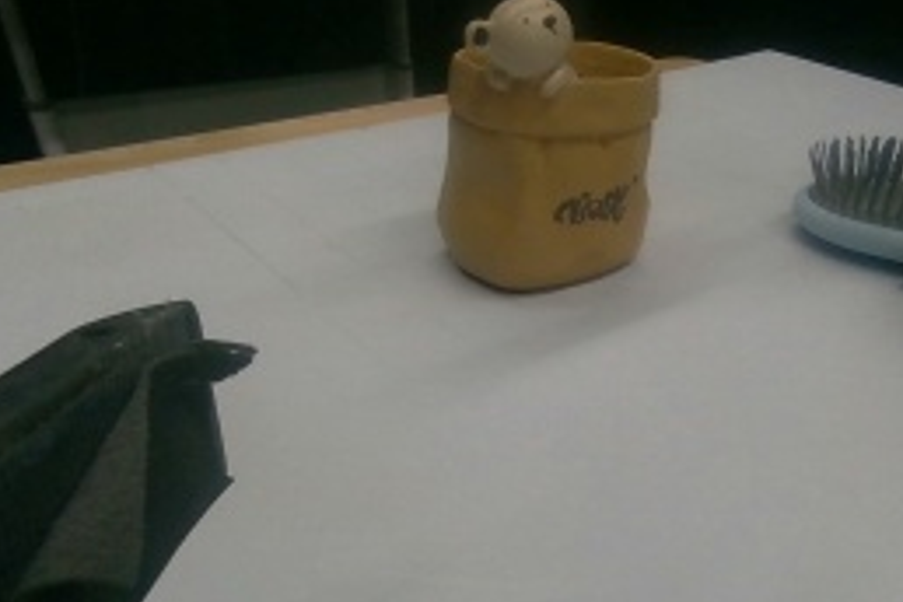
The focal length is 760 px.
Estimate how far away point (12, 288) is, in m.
0.348
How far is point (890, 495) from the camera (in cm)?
27.4
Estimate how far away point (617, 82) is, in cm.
33.9
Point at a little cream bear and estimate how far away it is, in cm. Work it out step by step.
Position in the image: (519, 29)
Opposite edges: (497, 8), (562, 86)
Size in pixels = √((562 - 497)² + (86 - 8)²) = 102 px
Actual size ≈ 4.0 cm
Depth = focal length × actual size / size in pixels = 760 × 4.0 / 102 = 29.8 cm
